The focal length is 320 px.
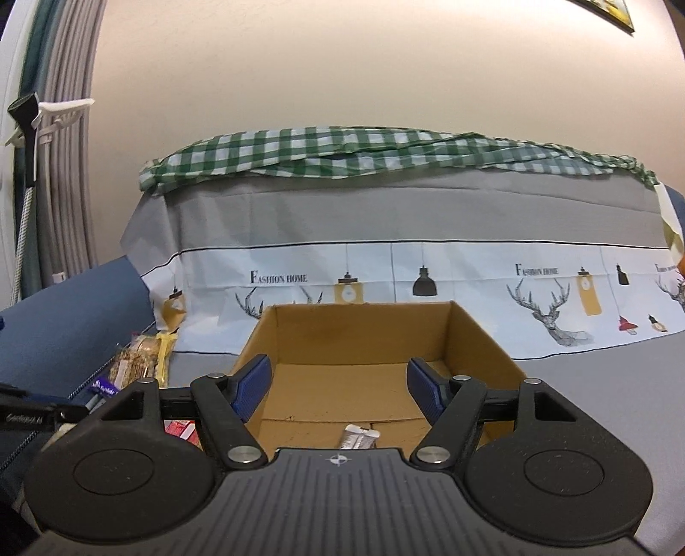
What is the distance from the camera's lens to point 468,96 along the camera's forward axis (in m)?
0.743

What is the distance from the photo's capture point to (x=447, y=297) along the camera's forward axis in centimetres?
66.7

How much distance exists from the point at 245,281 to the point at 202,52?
2.460ft

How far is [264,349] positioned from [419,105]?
2.457 ft

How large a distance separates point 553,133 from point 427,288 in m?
0.668

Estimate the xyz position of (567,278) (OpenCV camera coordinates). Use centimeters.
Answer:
(56.4, -1.9, 64.8)

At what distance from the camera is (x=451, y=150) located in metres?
0.675

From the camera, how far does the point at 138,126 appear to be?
0.795m

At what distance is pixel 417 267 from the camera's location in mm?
681

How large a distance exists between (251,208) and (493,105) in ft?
2.406

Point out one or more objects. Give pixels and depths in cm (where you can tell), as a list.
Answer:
- grey sofa seat (608, 377)
- silver bar (358, 437): 32.5 cm
- open cardboard box (480, 338): 36.5 cm
- blue cushion (64, 325)

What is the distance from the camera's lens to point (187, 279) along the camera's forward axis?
2.207 ft

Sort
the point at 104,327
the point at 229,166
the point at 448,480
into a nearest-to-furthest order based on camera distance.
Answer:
the point at 448,480
the point at 104,327
the point at 229,166

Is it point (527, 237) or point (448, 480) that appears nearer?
point (448, 480)

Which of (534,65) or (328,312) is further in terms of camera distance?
(534,65)

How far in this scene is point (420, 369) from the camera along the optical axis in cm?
11.6

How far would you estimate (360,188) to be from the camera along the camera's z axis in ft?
2.245

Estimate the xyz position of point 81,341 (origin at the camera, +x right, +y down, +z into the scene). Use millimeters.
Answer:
(-405, 88, 376)
